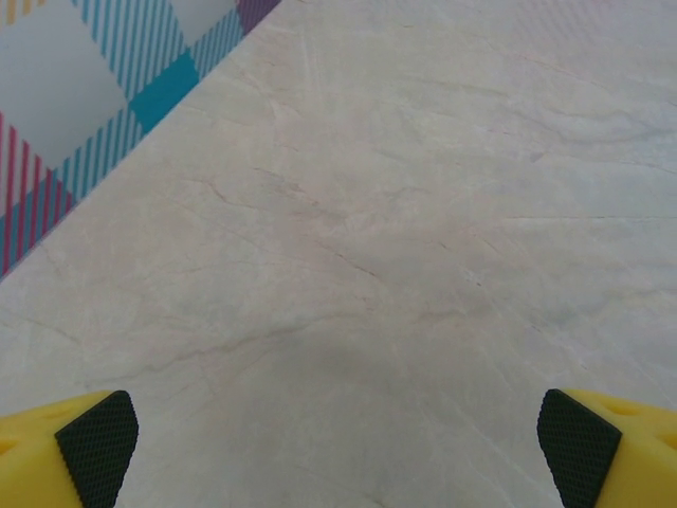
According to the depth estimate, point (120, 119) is 340 millimetres from the camera.
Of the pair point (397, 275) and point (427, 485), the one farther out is point (397, 275).
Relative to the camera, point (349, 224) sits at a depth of 233 millimetres.
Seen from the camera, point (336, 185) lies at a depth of 251 millimetres.
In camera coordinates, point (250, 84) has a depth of 322 millimetres.
